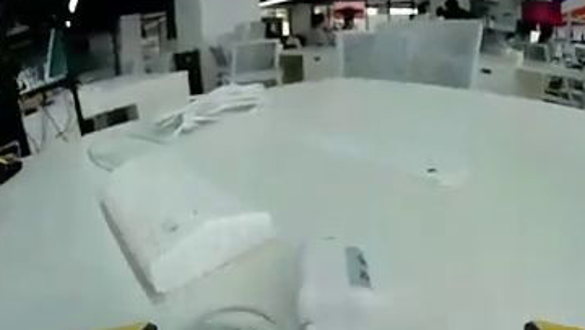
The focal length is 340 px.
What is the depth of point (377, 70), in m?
1.253
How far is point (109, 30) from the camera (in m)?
4.098
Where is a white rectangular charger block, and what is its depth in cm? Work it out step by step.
Pixel: (335, 296)
Opposite edges: (299, 295), (374, 295)
Apparent span = 374 − 299 = 75 px
Physical span ≈ 3.1 cm
Depth = focal length × physical span / apparent span = 340 × 3.1 / 75 = 14.1 cm
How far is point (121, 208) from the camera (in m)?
0.241
